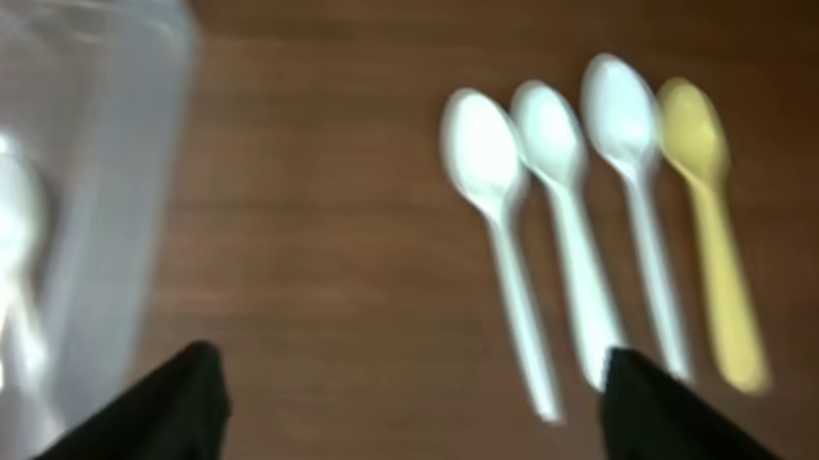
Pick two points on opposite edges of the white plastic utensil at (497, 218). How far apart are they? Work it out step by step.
Actual span ≈ 17.2 cm
Opposite edges: (464, 91), (552, 422)
Span in pixels = √((552 - 464)² + (422 - 91)²) = 342 px
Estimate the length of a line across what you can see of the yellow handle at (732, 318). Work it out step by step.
Actual span ≈ 10.7 cm
Opposite edges: (703, 183), (748, 393)
Span in pixels = √((748 - 703)² + (393 - 183)²) = 215 px
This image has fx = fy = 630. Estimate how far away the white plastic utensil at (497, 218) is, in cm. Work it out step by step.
Distance = focal length · actual span / span in pixels = 630 · 17.2 / 342 = 31.7 cm
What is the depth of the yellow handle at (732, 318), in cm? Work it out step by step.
Distance = focal length · actual span / span in pixels = 630 · 10.7 / 215 = 31.4 cm
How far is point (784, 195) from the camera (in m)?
0.35
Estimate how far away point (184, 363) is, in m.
0.08
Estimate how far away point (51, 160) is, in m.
0.33
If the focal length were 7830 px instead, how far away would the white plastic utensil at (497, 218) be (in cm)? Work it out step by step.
Distance = focal length · actual span / span in pixels = 7830 · 17.2 / 342 = 393.8 cm
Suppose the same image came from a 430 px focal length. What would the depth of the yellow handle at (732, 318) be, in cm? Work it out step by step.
Distance = focal length · actual span / span in pixels = 430 · 10.7 / 215 = 21.4 cm
